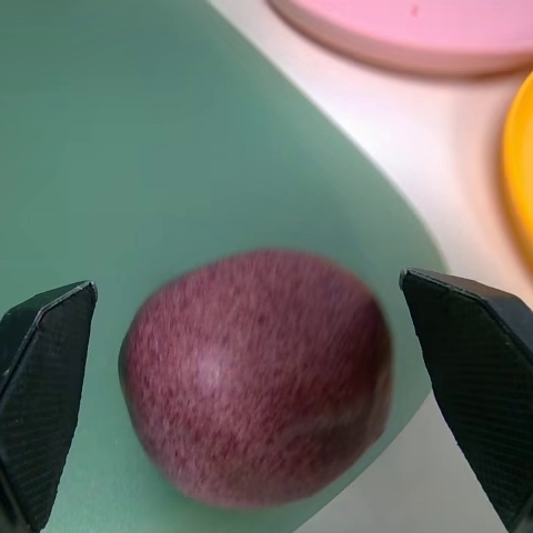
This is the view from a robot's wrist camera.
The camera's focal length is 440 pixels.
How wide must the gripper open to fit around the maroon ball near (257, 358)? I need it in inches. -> 2.4 in
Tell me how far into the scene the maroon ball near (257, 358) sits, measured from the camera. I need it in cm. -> 8.8 cm
